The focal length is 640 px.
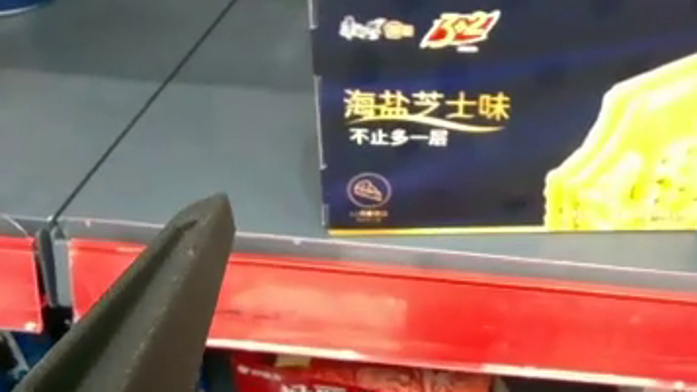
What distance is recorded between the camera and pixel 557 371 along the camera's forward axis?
0.230 metres

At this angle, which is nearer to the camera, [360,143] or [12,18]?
[360,143]

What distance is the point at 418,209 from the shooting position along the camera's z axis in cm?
23.9

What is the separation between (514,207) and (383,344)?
72mm

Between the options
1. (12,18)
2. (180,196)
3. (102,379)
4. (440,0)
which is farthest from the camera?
(12,18)

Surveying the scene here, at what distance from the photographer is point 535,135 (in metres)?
0.218

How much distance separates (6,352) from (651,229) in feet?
1.767

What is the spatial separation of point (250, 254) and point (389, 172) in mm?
63

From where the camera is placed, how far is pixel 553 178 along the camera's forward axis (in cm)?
22.7

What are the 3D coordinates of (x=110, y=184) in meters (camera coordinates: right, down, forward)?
(-0.101, -0.004, 0.291)

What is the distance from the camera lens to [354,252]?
0.240 metres

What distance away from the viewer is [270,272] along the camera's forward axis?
0.244m

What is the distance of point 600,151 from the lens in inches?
8.65

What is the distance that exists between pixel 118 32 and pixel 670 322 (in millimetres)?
360

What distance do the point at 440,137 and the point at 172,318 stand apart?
14.3 cm

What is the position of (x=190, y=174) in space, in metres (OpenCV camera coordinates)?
(-0.068, -0.009, 0.291)

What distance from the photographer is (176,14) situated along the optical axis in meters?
0.438

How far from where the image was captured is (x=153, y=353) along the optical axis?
0.089m

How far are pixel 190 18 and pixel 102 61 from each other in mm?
69

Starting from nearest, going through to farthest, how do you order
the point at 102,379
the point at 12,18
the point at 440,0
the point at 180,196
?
1. the point at 102,379
2. the point at 440,0
3. the point at 180,196
4. the point at 12,18

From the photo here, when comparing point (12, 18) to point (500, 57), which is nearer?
point (500, 57)

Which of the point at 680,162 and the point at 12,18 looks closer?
the point at 680,162

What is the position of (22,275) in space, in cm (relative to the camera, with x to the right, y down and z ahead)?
(-12.8, 3.3, 27.0)
